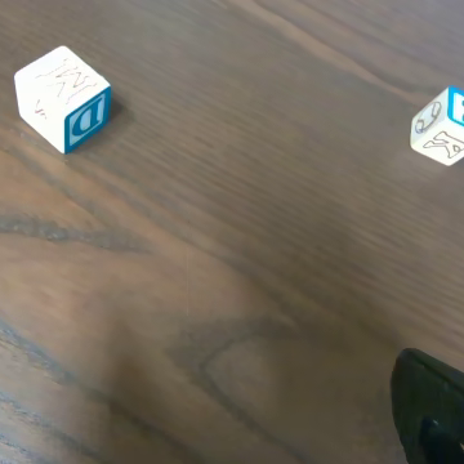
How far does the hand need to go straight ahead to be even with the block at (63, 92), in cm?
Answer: 11.2 centimetres.
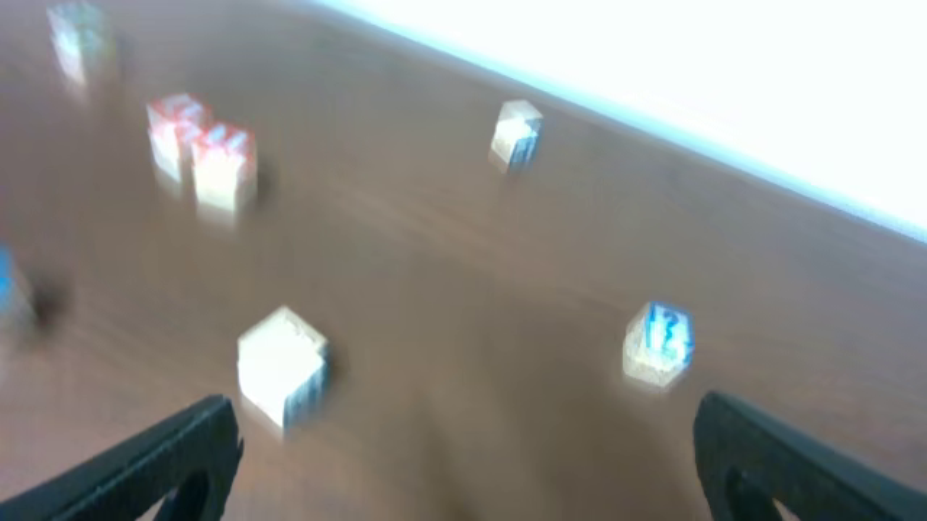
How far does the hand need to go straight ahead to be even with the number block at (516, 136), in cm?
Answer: 37.7 centimetres.
